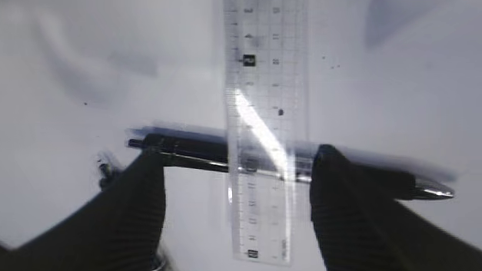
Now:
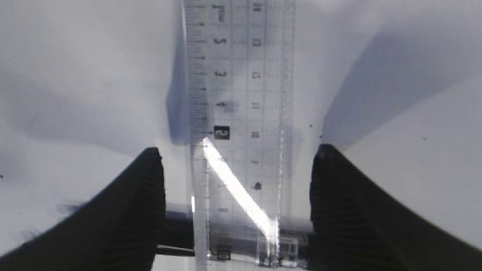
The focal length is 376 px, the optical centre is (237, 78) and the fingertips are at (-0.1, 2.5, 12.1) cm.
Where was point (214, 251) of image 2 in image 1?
[244, 165]
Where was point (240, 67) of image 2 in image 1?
[263, 4]
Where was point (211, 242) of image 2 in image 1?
[241, 157]
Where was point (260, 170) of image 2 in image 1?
[280, 92]
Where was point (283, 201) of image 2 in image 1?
[300, 123]
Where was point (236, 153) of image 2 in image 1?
[260, 78]
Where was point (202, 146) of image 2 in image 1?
[234, 72]
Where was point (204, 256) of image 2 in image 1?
[236, 169]
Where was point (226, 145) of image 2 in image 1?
[252, 71]
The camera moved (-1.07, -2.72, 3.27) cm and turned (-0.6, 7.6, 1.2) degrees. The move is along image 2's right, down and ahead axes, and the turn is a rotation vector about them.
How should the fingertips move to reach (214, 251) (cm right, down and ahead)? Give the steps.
Match in image 1: (244, 165)
Lens distortion: small
Corrected for the turn = (244, 165) rotated by (0.6, -7.6, -1.2) degrees = (196, 162)
Disparity in y = 162 - 251 = -89 px
Pixels from centre = 162 - 78 = 84 px
Depth = (focal length · move down - pixels from centre · move ahead) / disparity = (376 · (-2.72) - 84 · 3.27) / (-89) = (-1022.72 - 274.68) / (-89) = -1297.4 / (-89) = 14.6 cm
Right of the camera = (x - centre x) · depth / focal length = (214 - 237) · 14.6 / 376 = -0.9 cm
Down from the camera = (y - centre y) · depth / focal length = (251 - 78) · 14.6 / 376 = 6.7 cm
From the fingertips = (right, down, depth) - fingertips = (-0.9, 6.7, 14.6) - (-0.1, 2.5, 12.1) = (-0.8, 4.2, 2.5) cm
Between the fingers? no
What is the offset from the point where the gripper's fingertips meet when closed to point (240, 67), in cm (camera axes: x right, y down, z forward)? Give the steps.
Match in image 1: (263, 4)
Lens distortion: small
Corrected for the turn = (263, 4) rotated by (0.6, -7.6, -1.2) degrees = (211, 0)
Disparity in y = 0 - 67 = -67 px
Pixels from centre = 0 - 78 = -78 px
Depth = (focal length · move down - pixels from centre · move ahead) / disparity = (376 · (-2.72) - (-78) · 3.27) / (-67) = (-1022.72 - (-255.06)) / (-67) = -767.66 / (-67) = 11.5 cm
Right of the camera = (x - centre x) · depth / focal length = (240 - 237) · 11.5 / 376 = 0.1 cm
Down from the camera = (y - centre y) · depth / focal length = (67 - 78) · 11.5 / 376 = -0.3 cm
From the fingertips = (right, down, depth) - fingertips = (0.1, -0.3, 11.5) - (-0.1, 2.5, 12.1) = (0.2, -2.8, -0.6) cm
Between the fingers? no
